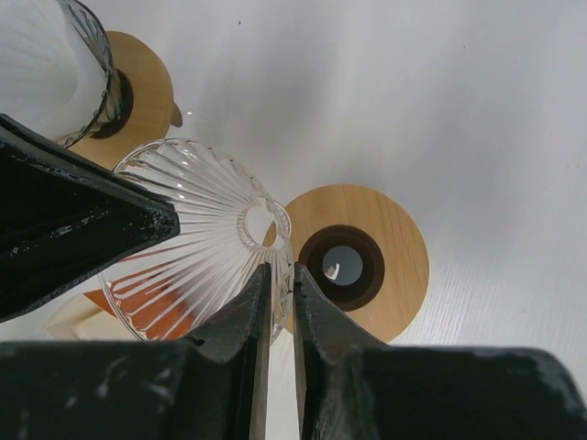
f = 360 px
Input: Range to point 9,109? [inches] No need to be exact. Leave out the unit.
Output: 10
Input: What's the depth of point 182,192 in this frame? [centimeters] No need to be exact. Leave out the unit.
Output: 17
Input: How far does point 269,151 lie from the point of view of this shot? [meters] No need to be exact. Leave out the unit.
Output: 0.41
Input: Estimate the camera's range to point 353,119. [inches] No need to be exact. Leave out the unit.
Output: 16
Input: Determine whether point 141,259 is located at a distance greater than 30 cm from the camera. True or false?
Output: False
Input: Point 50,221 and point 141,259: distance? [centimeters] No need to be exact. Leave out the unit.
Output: 6
